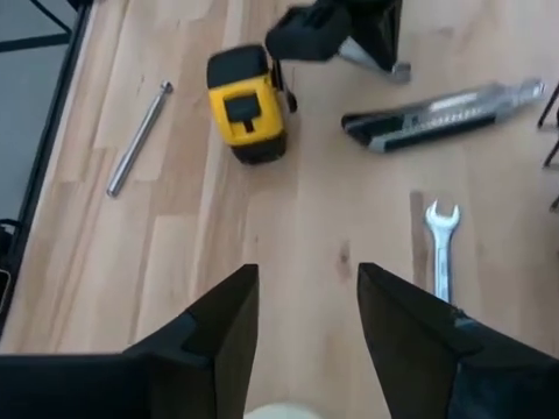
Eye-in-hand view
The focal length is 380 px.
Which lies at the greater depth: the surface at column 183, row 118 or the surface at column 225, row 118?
The surface at column 183, row 118
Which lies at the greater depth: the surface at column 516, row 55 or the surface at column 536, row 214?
The surface at column 516, row 55
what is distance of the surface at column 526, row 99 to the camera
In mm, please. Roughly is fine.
About 285 mm
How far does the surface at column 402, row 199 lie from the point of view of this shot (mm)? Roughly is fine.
About 296 mm
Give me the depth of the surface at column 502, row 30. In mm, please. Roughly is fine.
About 323 mm
